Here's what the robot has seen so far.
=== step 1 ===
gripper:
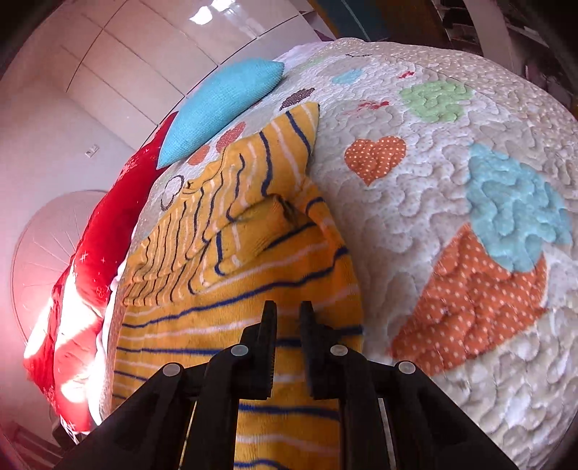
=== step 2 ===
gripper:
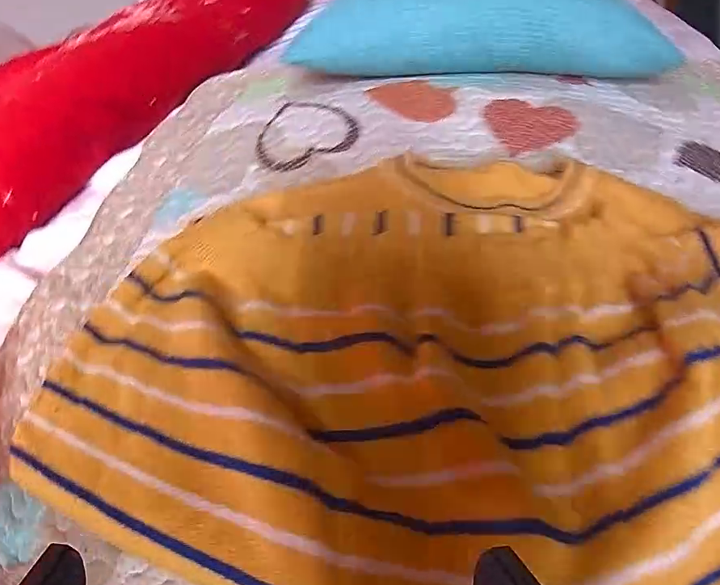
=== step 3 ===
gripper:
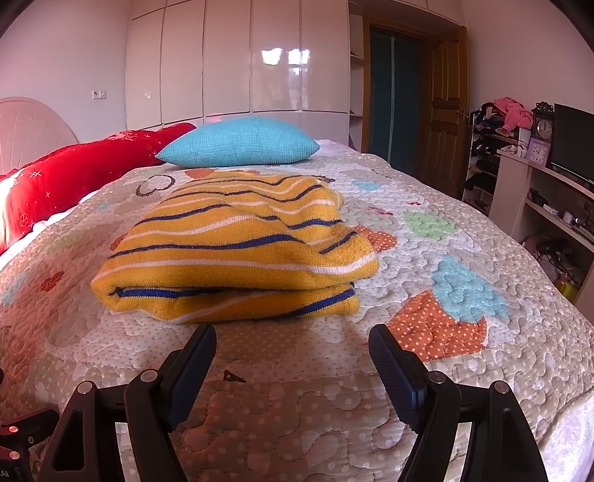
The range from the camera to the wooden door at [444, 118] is 2.12 meters.
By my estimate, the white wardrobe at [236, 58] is 1.64 meters from the camera.
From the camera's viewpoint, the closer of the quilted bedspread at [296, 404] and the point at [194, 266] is the quilted bedspread at [296, 404].
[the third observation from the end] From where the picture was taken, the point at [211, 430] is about 0.04 meters away.
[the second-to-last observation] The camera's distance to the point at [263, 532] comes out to 0.16 meters.
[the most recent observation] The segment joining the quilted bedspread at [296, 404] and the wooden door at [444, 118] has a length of 2.99 meters.
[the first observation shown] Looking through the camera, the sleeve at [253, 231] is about 0.18 meters away.
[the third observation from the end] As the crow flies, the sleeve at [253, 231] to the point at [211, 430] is 0.15 meters.
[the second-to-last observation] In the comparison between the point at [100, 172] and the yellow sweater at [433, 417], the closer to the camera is the yellow sweater at [433, 417].
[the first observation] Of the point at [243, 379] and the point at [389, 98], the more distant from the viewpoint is the point at [389, 98].
